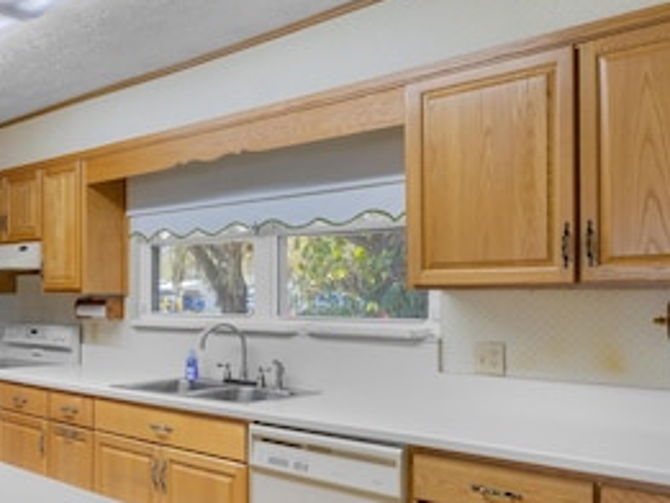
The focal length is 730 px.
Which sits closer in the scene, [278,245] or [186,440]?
[186,440]

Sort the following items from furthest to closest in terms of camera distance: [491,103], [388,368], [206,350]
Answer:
1. [206,350]
2. [388,368]
3. [491,103]

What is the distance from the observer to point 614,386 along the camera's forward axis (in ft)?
8.12

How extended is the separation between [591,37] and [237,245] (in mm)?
1788

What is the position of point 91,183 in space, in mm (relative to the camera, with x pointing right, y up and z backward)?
(-1280, 360, -3682)

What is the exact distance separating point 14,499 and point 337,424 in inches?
49.5

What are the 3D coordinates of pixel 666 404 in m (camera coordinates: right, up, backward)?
(0.93, -0.46, -2.39)

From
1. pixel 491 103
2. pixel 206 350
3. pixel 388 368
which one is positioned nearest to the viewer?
pixel 491 103

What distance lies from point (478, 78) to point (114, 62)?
66.7 inches

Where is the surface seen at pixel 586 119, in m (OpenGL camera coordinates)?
(0.67, 0.36, -2.32)

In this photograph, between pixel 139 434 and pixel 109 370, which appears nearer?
pixel 139 434

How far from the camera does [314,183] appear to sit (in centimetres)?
318

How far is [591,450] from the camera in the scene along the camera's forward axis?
2067mm

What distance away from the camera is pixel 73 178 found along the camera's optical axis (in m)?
3.76

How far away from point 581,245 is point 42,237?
2805 mm

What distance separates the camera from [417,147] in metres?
2.61

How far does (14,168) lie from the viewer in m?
4.12

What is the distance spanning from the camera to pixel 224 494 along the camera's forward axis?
2.64 meters

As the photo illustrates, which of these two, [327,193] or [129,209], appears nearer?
[327,193]

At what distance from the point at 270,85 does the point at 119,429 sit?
158 cm

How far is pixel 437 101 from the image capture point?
2.58 m

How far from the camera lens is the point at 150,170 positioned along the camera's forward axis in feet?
11.2

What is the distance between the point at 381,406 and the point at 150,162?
1.56 meters
